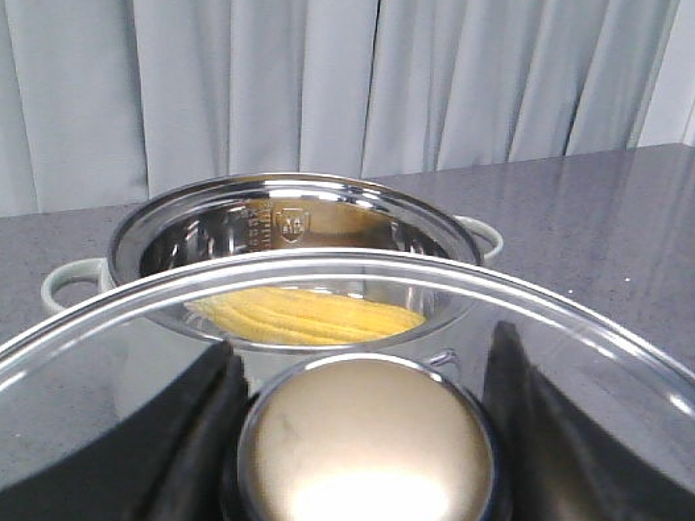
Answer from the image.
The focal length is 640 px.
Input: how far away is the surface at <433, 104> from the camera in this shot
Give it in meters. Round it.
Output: Around 0.90 meters.
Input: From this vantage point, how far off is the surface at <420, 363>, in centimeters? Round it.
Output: Around 11 centimeters.
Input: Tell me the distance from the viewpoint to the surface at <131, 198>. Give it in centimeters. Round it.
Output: Around 76 centimeters.
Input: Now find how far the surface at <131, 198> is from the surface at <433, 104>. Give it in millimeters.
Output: Around 420 millimeters.
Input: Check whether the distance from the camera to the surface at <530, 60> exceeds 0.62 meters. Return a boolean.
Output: True
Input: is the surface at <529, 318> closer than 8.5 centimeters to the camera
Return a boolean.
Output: False
